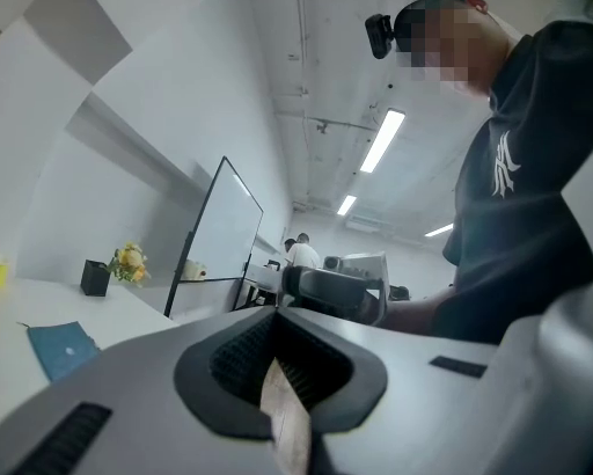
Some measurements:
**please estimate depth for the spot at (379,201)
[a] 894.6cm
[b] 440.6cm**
b

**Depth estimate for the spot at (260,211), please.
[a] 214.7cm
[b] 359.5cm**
a

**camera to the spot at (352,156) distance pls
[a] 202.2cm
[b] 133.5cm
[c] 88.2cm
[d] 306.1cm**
d

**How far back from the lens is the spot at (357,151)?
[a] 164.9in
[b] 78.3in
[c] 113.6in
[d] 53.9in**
c

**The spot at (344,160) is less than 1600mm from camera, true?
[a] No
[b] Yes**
a

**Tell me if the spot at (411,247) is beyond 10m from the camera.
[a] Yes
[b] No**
b

